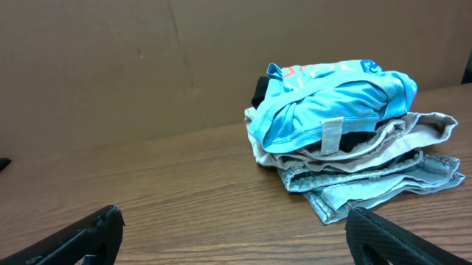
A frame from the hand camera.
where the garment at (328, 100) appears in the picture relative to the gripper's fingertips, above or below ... above
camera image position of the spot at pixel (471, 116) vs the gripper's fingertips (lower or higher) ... higher
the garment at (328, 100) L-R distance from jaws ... right 118 mm
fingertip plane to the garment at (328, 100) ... 221 mm
